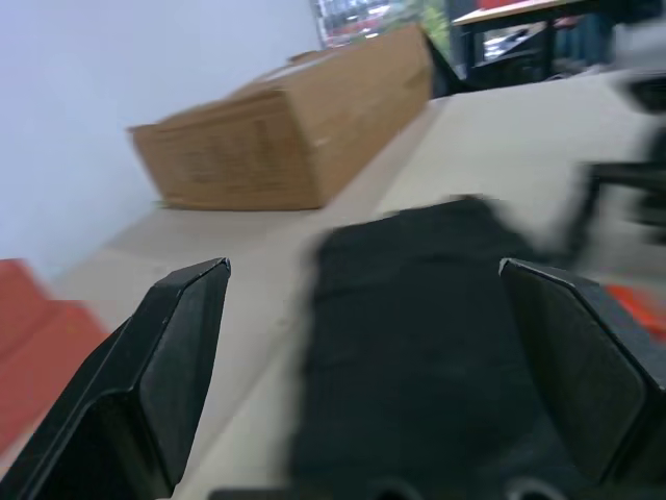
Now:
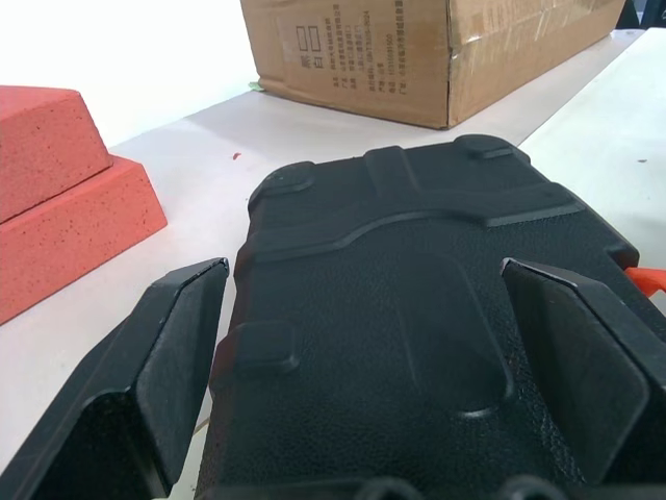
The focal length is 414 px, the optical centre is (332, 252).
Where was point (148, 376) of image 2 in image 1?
on the gripper
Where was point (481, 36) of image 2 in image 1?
[327, 138]
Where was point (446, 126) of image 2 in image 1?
[320, 205]
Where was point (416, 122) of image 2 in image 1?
[297, 208]
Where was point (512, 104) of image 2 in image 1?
[365, 177]
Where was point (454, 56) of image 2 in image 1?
[311, 157]
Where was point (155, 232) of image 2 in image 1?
hidden
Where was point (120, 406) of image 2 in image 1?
on the gripper
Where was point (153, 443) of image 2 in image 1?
on the gripper
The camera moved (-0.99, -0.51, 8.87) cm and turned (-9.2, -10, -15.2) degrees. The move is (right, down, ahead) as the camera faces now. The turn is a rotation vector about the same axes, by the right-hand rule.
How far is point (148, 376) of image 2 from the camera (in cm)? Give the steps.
In image 1: it moves with the camera, so can't triangulate
Estimated depth ≈ 6.1 cm
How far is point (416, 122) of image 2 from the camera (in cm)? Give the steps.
In image 1: (297, 208)
Lens distortion: small
Without the rotation = (297, 208) rotated by (9.2, 10, 15.2) degrees = (391, 141)
Shift in x = 391 - 416 = -25 px
Pixels from centre = 391 - 332 = 59 px
Depth = (focal length × move right - pixels from centre × move ahead) / shift = (414 × (-0.99) - 59 × 8.87) / (-25) = (-409.86 - 523.33) / (-25) = -933.19 / (-25) = 37.3 cm
